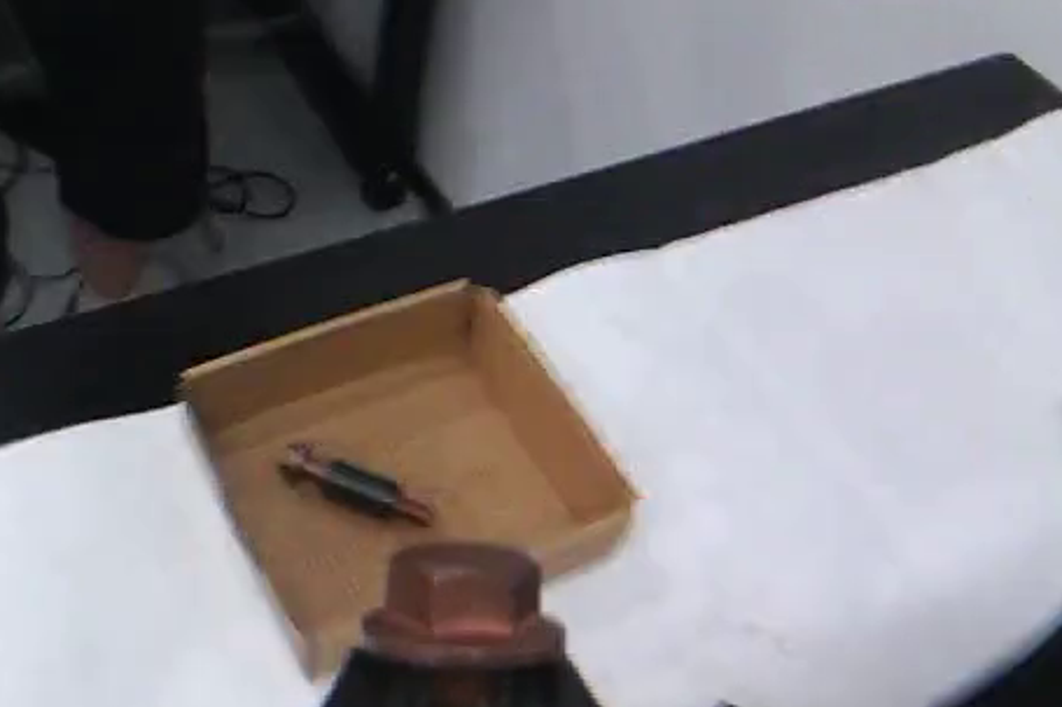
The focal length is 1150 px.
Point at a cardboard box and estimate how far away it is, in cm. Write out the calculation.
Position in the image: (587, 470)
Edge pixels: (236, 532), (566, 391)
Apparent span = √((566 − 236)² + (532 − 391)²) = 359 px
Physical span ≈ 16.8 cm
Distance = focal length × physical span ÷ apparent span = 1150 × 16.8 ÷ 359 = 53.8 cm
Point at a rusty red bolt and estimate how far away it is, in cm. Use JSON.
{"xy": [451, 593], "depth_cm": 10.6}
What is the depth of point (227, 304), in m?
0.611
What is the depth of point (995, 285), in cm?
66.6
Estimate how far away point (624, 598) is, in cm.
51.3
